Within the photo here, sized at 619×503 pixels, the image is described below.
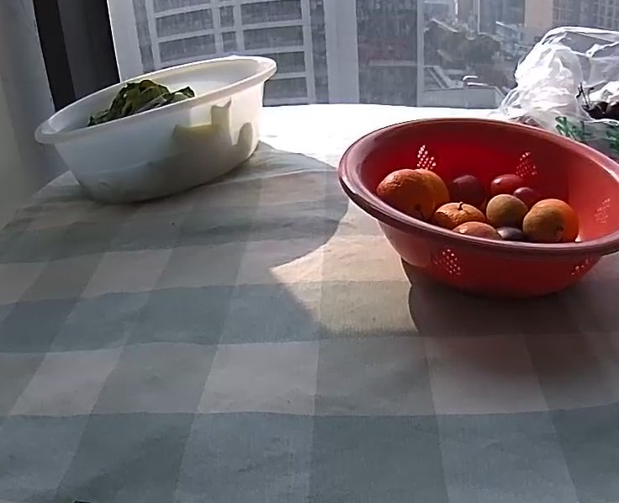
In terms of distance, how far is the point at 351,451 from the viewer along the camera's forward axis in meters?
0.197

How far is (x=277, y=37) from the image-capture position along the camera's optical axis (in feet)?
2.183

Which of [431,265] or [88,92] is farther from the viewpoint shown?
[88,92]

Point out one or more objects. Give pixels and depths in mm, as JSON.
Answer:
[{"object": "checked tablecloth", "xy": [342, 410], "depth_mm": 218}]

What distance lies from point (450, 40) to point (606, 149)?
305mm

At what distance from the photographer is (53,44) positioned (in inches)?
22.14

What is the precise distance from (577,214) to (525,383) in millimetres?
171

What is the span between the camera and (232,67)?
534mm

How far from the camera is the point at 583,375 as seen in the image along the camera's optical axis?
224 mm

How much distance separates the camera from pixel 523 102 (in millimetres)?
466

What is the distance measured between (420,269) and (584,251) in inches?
3.88

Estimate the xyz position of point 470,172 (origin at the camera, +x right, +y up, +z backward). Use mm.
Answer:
(121, 64, -383)

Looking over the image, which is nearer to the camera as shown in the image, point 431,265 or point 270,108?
point 431,265

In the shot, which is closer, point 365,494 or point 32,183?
point 365,494

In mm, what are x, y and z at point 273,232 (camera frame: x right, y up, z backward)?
(-25, 14, -365)

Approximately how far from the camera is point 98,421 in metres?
0.219

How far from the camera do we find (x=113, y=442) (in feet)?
0.680

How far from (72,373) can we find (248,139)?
0.277m
